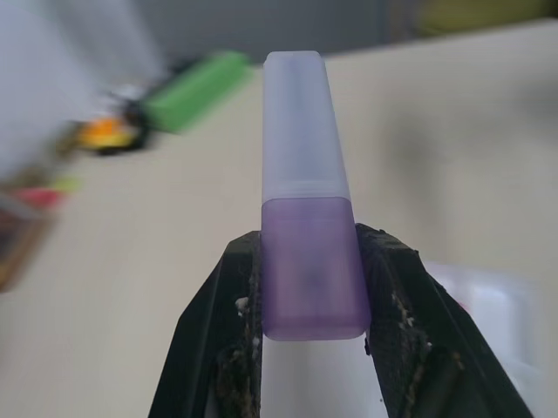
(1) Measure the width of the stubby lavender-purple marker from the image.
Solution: 2.6 cm
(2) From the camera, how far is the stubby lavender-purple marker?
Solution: 8.6 cm
